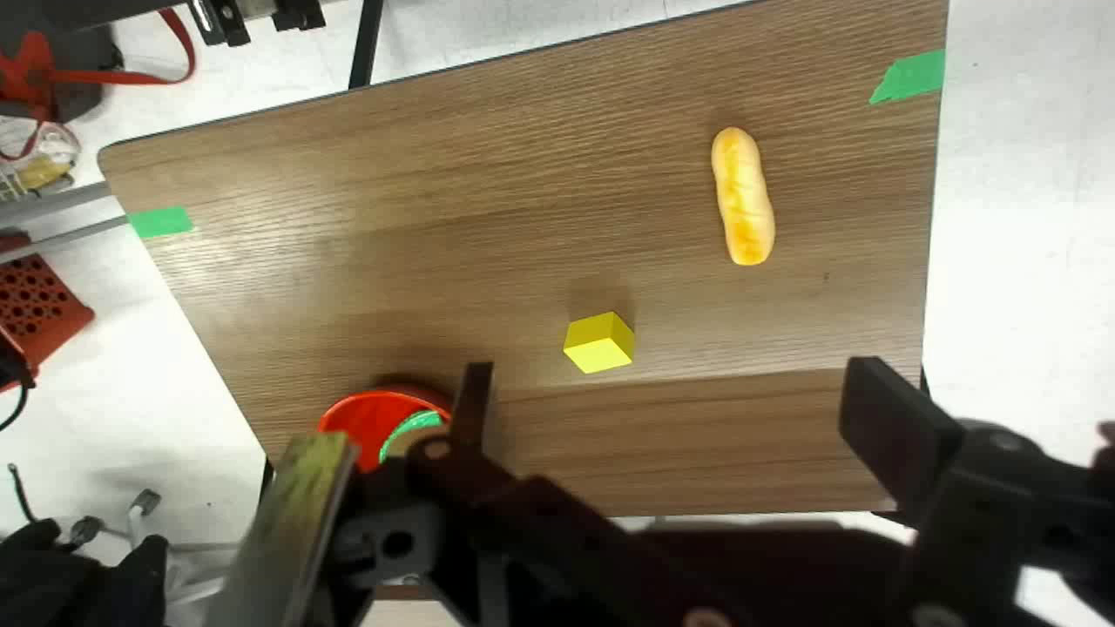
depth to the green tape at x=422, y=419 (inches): 23
